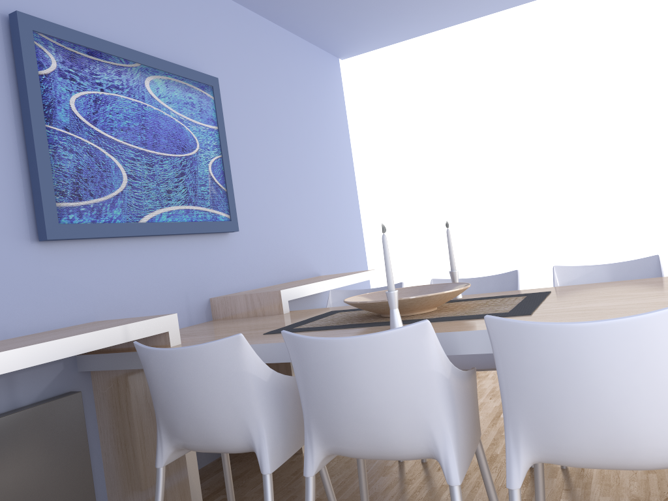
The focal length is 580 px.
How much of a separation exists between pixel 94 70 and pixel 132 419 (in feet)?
4.97

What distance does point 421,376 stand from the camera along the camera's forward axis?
1.46 meters

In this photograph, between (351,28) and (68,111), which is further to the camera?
(351,28)

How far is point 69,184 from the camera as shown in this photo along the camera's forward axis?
7.78 ft

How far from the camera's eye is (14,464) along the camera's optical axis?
201cm

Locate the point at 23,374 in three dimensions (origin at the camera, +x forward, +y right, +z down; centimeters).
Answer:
(217, -116, 46)

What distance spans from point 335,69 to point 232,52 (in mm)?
1553

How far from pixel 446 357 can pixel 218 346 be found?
0.66 meters

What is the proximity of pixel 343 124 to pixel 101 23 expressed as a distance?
2.59 meters

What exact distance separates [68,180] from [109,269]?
1.43 ft

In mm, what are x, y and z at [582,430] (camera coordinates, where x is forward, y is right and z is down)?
(1285, 553, 401)

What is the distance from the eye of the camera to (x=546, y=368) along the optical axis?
1288 mm

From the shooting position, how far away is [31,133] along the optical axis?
225cm

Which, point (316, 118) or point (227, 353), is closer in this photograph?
point (227, 353)

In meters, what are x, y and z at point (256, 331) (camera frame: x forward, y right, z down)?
(2.34, -0.32, 0.33)

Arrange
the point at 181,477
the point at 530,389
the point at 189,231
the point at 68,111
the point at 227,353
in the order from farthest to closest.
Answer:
the point at 189,231 > the point at 68,111 > the point at 181,477 > the point at 227,353 > the point at 530,389

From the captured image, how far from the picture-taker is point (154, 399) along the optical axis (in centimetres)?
189

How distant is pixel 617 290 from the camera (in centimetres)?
207

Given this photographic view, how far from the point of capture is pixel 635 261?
101 inches

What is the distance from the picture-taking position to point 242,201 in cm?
355

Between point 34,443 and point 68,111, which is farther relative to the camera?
point 68,111

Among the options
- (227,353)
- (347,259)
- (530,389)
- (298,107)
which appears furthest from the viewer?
(347,259)

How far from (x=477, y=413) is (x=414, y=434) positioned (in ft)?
1.01
